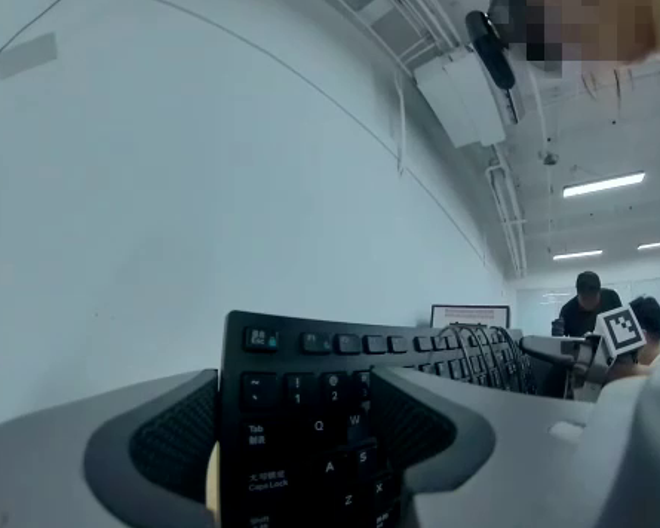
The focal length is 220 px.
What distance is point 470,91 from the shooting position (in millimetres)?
454

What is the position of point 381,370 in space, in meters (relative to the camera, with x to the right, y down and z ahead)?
(0.026, 0.051, 0.103)

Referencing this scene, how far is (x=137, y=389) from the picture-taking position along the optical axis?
0.192 feet

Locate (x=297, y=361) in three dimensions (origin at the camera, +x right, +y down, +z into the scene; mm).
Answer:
(-15, 48, 103)

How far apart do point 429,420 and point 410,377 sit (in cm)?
2.5

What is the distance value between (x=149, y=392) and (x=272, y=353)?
5.5 cm

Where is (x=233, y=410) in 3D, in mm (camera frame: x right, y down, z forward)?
(-41, 66, 83)

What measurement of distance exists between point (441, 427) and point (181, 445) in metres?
0.090

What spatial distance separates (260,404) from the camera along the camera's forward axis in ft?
0.292

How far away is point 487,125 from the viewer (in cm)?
52.9

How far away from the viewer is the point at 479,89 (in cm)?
46.0

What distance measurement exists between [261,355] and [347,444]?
0.064 metres

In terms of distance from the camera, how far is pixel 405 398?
0.262ft

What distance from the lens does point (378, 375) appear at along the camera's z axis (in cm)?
10.0

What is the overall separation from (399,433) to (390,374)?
0.087ft

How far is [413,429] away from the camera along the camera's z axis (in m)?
0.073

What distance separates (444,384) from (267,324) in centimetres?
8.2

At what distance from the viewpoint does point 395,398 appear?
0.284 feet
